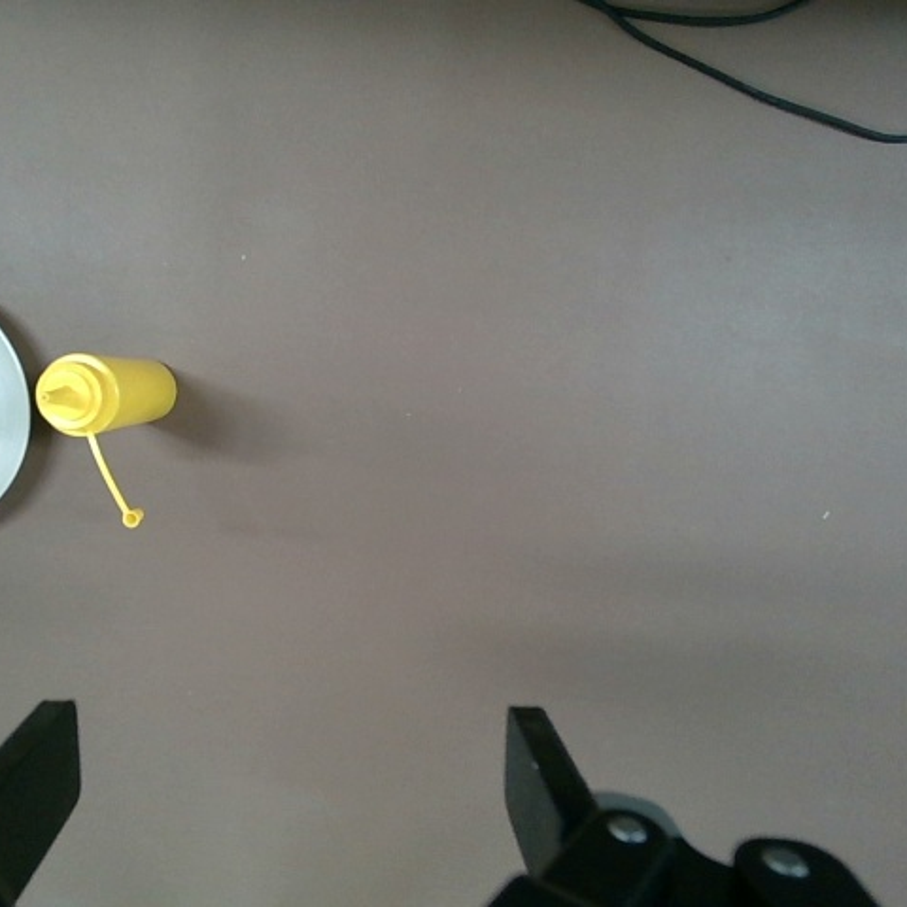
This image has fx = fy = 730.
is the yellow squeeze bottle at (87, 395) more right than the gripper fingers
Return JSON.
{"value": false}
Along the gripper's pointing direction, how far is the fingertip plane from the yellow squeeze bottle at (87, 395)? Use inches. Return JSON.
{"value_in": 11.0}
